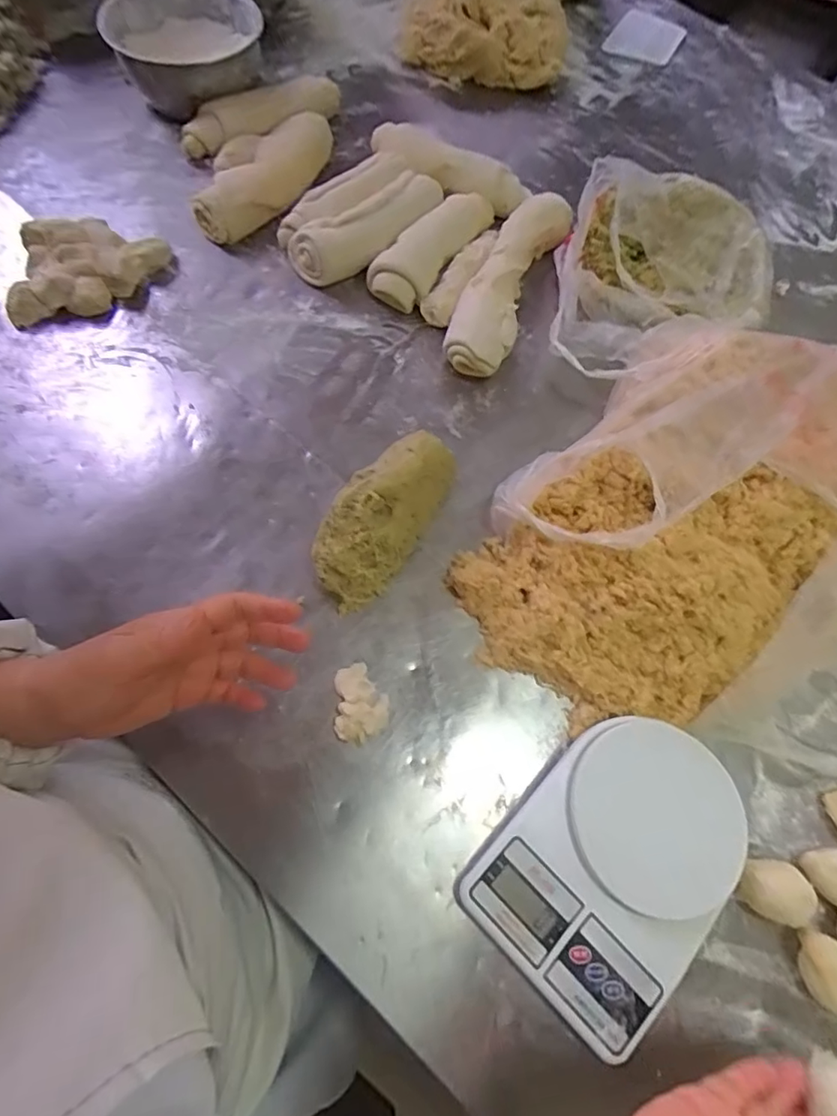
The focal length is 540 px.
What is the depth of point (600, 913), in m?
0.400
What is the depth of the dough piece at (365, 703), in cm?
45.4
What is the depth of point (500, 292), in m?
0.623
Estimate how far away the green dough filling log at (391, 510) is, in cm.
49.0
